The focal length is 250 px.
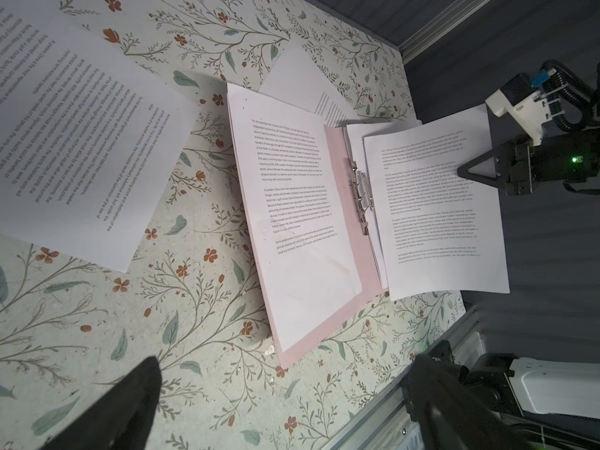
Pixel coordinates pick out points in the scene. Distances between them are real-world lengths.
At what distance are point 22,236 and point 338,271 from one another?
0.371 metres

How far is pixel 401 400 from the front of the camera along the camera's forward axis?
0.472 meters

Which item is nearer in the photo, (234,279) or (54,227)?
(54,227)

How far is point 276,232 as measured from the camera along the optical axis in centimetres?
32.9

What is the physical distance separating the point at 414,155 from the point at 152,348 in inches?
19.50

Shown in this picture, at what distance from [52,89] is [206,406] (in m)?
0.337

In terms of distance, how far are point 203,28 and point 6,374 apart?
1.352 ft

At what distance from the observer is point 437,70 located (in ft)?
2.469

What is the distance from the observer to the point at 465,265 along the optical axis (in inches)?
18.33

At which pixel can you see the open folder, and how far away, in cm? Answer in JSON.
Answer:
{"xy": [337, 156], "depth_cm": 48.2}

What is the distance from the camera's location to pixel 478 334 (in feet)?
2.370

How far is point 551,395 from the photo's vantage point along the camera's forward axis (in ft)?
1.273

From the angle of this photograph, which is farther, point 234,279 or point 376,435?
point 376,435

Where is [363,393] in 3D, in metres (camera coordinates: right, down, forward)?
(0.102, 0.255, 0.416)

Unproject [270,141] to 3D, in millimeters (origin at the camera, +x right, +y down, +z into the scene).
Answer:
(-42, -108, 349)

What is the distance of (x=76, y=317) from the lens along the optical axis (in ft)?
0.696

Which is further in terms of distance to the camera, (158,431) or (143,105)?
(143,105)

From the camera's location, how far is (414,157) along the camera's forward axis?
0.487 m
